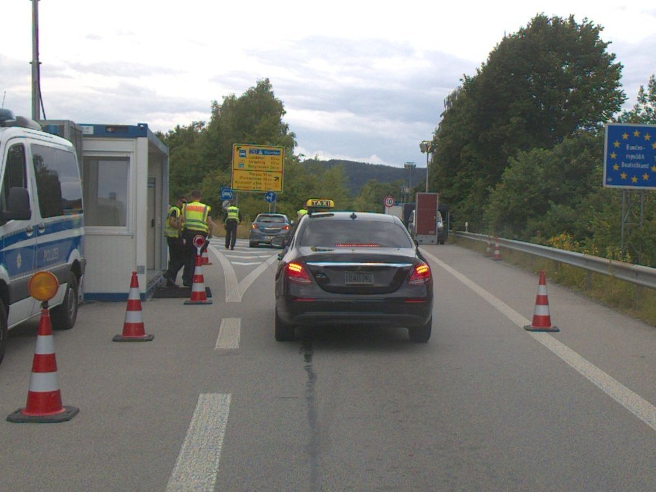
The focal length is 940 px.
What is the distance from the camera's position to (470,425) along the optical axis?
6774 mm

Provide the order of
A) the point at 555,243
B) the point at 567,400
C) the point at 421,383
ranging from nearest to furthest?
the point at 567,400
the point at 421,383
the point at 555,243

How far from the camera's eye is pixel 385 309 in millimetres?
10048

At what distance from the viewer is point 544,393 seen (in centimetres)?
794

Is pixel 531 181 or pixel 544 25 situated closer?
pixel 531 181

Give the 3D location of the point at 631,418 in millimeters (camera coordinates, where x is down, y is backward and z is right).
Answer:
(1251, -7096, 2309)

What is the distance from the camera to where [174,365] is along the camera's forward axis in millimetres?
9372

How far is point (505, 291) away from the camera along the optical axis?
1854 cm

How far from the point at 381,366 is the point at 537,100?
140 feet

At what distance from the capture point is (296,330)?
35.5 feet

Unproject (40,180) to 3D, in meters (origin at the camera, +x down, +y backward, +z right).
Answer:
(-0.66, -10.03, -3.00)

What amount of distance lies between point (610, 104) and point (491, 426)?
46761 mm

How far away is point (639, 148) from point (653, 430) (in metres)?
16.8

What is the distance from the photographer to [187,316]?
13.7 meters

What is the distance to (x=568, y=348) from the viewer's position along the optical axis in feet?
35.1

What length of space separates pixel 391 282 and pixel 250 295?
732 cm

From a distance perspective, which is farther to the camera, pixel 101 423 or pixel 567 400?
pixel 567 400

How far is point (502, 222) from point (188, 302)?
21533 mm

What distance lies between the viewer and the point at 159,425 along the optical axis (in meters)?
6.89

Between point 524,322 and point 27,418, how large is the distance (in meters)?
7.91

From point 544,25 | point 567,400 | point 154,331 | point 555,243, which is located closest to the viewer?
point 567,400

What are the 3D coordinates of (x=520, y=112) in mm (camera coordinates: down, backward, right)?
(-6762, -49387, 10263)

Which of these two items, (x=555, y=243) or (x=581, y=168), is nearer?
(x=555, y=243)
